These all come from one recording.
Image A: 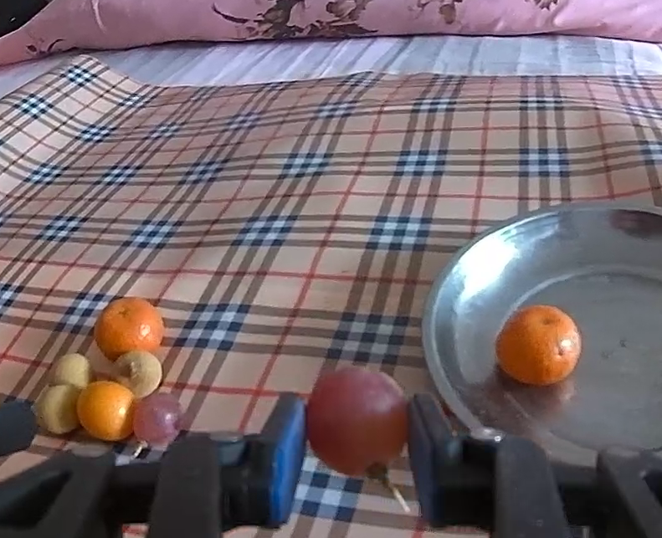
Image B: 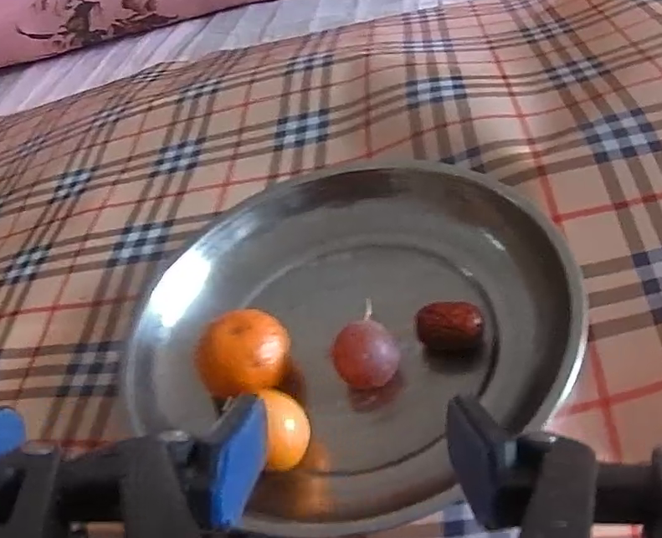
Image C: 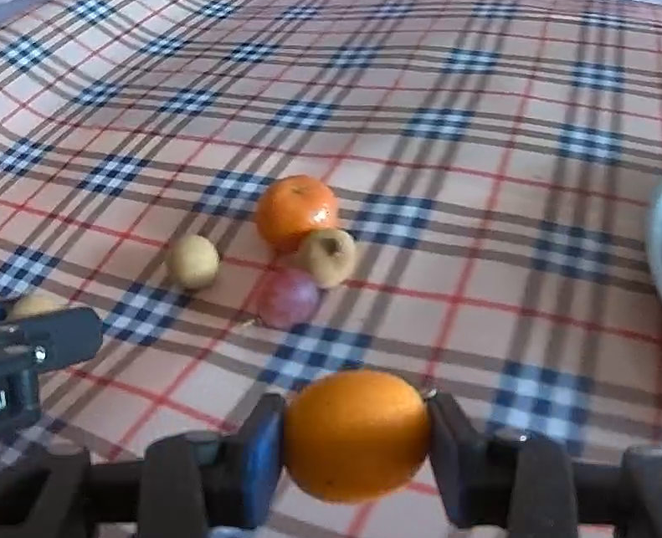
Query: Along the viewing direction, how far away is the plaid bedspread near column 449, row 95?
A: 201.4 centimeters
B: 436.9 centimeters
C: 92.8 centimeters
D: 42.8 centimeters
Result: D: 42.8 centimeters
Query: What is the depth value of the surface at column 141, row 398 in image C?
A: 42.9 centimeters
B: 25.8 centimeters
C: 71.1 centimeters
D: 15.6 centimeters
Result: B: 25.8 centimeters
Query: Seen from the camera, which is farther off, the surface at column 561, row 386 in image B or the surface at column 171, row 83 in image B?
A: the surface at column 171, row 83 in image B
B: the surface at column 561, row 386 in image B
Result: A: the surface at column 171, row 83 in image B
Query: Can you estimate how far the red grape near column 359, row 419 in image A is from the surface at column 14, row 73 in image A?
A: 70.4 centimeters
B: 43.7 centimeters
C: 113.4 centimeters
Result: C: 113.4 centimeters
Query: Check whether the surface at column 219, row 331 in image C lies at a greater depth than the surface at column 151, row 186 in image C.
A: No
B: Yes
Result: A: No
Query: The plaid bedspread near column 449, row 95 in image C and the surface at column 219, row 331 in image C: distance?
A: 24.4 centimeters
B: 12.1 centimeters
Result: A: 24.4 centimeters
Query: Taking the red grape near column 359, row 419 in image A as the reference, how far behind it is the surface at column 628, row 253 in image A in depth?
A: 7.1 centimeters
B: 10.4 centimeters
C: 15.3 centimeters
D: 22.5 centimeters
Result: D: 22.5 centimeters
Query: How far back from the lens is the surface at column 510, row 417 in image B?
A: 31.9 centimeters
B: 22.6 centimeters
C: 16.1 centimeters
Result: B: 22.6 centimeters
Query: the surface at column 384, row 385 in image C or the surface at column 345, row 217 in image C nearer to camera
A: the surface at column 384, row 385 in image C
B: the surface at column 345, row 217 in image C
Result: A: the surface at column 384, row 385 in image C
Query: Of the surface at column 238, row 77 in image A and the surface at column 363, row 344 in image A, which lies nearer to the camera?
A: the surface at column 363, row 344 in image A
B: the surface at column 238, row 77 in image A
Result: A: the surface at column 363, row 344 in image A
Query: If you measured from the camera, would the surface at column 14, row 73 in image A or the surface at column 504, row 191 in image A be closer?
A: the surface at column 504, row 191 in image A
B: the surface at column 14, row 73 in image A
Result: A: the surface at column 504, row 191 in image A
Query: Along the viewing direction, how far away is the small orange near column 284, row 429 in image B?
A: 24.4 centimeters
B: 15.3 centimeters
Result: A: 24.4 centimeters
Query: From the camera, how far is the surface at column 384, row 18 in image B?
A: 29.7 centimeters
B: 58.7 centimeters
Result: B: 58.7 centimeters
